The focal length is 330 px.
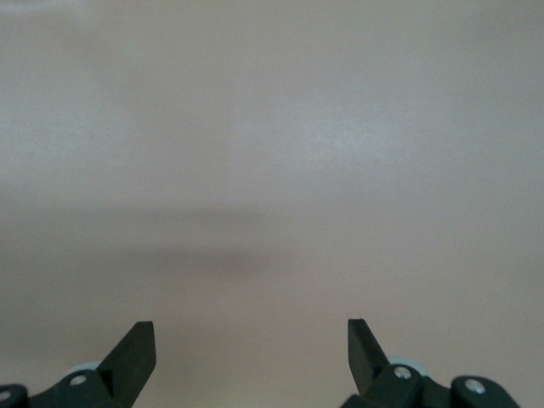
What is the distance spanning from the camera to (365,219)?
0.62 metres

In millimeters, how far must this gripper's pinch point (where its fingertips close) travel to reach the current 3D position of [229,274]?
484

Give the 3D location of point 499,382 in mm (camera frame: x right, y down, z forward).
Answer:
(445, 349, 644)

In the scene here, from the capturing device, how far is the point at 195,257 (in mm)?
635

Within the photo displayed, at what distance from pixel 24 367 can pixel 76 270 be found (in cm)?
24.0

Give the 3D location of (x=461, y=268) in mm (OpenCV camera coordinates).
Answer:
(358, 120, 622)

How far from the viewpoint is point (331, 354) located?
64.9cm

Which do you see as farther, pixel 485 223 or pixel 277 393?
pixel 277 393

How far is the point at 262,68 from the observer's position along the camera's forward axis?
1.946ft

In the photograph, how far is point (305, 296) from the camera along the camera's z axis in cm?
63.7

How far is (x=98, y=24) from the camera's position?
59.4 centimetres

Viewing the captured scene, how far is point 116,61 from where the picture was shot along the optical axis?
0.60 meters

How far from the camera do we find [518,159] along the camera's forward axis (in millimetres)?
596

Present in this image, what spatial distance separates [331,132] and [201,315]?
43.3 centimetres

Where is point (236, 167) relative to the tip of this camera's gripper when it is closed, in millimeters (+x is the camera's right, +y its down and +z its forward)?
(-59, -131, 450)

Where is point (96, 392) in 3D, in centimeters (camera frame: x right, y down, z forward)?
(-5.4, 5.7, 9.9)

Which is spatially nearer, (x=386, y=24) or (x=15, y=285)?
(x=386, y=24)

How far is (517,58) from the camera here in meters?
0.58

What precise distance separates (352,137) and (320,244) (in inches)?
8.16

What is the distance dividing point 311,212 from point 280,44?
1.016 ft

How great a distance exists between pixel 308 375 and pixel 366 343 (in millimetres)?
604

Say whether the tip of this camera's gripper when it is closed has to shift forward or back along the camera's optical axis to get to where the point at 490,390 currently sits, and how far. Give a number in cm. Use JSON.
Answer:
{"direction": "back", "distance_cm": 7.0}

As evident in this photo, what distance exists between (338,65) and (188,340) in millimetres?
599

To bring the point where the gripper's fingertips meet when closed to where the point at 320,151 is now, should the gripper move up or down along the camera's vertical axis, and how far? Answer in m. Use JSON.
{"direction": "up", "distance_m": 0.158}

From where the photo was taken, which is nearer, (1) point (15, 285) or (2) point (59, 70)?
(2) point (59, 70)
